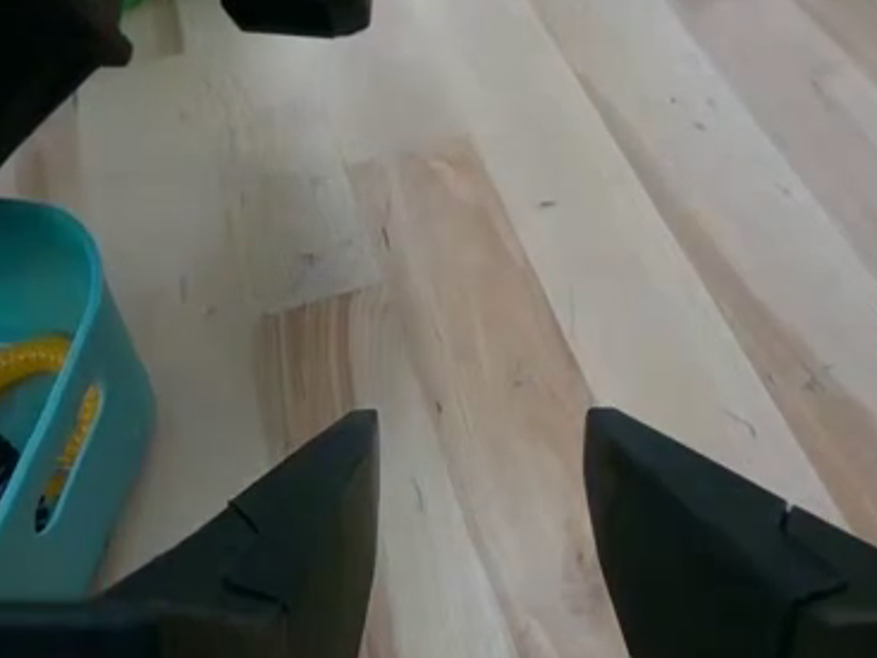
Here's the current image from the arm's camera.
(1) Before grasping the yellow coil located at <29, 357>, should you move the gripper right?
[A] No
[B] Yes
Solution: [A]
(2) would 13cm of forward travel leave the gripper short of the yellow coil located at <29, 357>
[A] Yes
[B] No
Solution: [B]
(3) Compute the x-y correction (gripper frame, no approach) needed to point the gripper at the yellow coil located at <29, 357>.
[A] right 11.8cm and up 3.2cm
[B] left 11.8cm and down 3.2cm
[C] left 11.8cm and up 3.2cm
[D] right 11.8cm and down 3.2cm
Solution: [B]
